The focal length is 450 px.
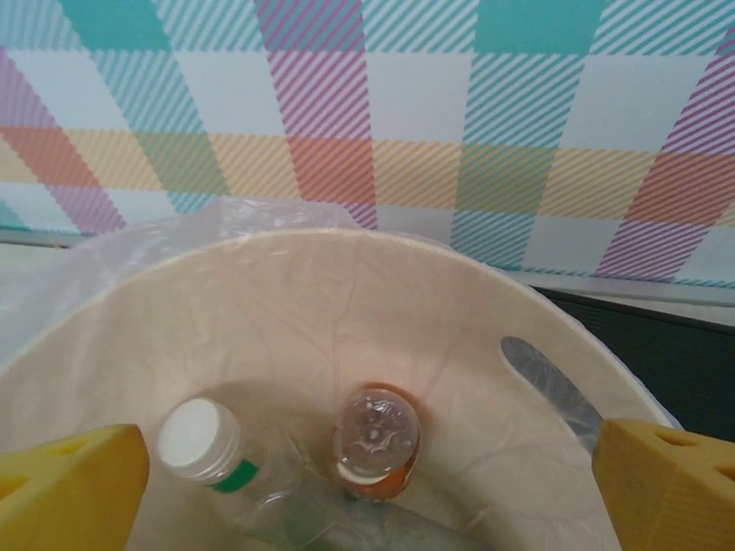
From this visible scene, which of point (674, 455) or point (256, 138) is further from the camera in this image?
point (256, 138)

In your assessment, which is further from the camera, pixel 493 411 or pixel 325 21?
pixel 325 21

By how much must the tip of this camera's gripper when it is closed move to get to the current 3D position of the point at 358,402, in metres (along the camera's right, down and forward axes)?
(-0.004, 0.046, 0.197)

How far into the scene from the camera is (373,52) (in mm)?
373

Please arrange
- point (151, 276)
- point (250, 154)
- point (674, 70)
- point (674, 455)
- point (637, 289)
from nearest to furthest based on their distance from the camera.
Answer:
point (674, 455) → point (151, 276) → point (674, 70) → point (250, 154) → point (637, 289)

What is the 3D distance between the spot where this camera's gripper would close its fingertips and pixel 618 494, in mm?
49

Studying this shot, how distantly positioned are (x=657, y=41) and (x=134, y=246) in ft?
1.250

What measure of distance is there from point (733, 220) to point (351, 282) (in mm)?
445

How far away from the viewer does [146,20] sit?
0.381 metres

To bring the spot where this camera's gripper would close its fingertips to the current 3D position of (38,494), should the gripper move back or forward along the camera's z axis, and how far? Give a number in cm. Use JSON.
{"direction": "back", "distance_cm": 2.9}

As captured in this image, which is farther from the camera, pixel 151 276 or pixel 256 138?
pixel 256 138

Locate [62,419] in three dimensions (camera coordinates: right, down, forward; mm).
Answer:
(-128, 61, 191)

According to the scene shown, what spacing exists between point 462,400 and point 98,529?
209 mm

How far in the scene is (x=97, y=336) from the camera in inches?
7.51

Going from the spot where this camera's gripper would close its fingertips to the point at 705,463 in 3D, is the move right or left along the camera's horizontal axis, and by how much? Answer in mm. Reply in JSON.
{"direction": "right", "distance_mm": 52}

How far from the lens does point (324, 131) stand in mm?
445

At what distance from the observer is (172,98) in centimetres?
44.1

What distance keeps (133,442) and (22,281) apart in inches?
4.94

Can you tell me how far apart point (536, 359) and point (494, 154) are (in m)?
0.293

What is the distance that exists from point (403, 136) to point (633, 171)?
0.220 meters

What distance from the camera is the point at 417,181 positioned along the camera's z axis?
0.478 m

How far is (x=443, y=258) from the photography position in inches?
7.48

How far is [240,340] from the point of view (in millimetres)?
250

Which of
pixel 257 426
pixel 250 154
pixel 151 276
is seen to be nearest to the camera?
pixel 151 276

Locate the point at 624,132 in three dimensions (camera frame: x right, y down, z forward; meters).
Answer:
(0.231, -0.127, 0.393)

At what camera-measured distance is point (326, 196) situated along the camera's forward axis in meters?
0.517

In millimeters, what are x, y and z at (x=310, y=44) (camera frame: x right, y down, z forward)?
(-43, -195, 376)
